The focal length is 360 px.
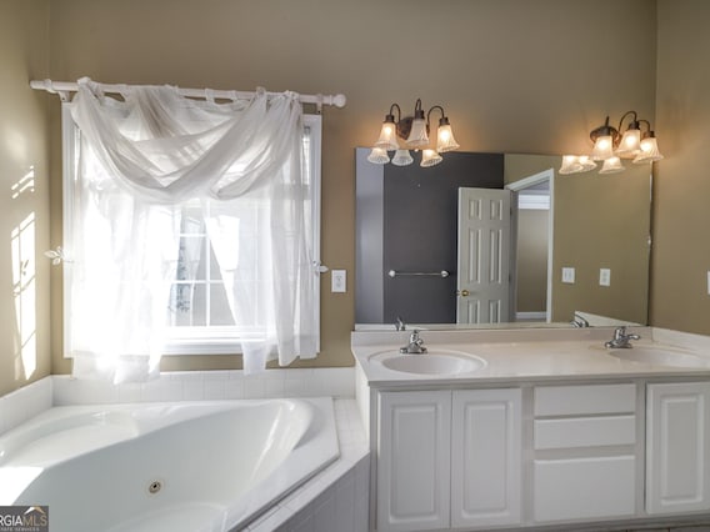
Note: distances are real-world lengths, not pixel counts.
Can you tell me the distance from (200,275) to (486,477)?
1573 millimetres

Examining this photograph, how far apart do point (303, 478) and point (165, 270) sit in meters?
1.08

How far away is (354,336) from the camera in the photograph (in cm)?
190

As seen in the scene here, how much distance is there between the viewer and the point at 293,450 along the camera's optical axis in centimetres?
137

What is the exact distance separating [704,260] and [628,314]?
45 cm

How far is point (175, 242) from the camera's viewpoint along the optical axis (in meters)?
1.68

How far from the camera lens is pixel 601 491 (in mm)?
1429

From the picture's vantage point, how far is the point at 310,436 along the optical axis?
1456mm

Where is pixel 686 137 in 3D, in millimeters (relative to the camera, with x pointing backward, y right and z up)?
(-1843, 1775, 685)

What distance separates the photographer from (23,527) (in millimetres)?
1216

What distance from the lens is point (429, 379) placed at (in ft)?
4.48

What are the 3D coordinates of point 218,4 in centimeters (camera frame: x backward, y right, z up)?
(-182, -68, 130)

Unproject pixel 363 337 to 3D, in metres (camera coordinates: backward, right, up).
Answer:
(-1.90, 0.05, -0.38)

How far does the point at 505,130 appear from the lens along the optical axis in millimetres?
1949

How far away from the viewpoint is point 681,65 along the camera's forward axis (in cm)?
186

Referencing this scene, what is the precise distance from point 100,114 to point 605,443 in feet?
8.40

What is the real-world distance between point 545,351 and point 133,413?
1971mm

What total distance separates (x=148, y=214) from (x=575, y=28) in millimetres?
2450
